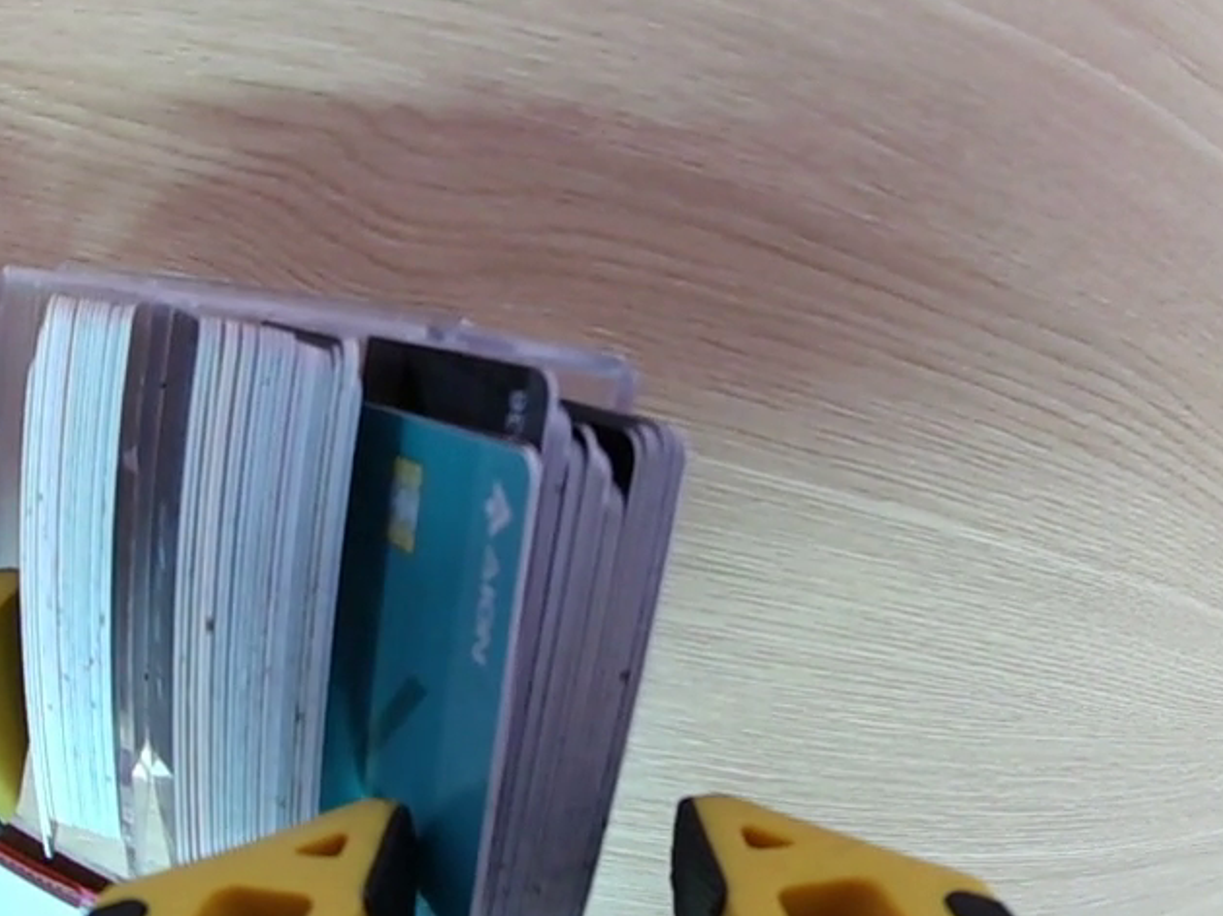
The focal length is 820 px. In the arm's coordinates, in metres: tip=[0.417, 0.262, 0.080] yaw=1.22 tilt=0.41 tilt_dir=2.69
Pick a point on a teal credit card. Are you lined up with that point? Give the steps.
Teal credit card: pixel (441, 513)
Going straight down, the gripper lands at: (552, 834)
Gap right in the picture ≈ -0.012 m
Gap up in the picture ≈ 0.040 m
Picture right, in the arm's axes = (cos(yaw), sin(yaw)) = (cos(1.22), sin(1.22)) = (0.344, 0.939)
Picture up, in the arm's axes = (-sin(yaw), cos(yaw)) = (-0.939, 0.344)
Move = gap right × picture right + gap up × picture up = -0.012 × (0.344, 0.939) + 0.040 × (-0.939, 0.344) = (-0.042, 0.002) m
New position = tip + move = (0.417, 0.262) + (-0.042, 0.002) = (0.375, 0.264) m
Length of the move = √((-0.042)² + 0.002²) = 0.042 m
Lined up (within 0.02 m)? 0.042 ≥ 0.02, so no
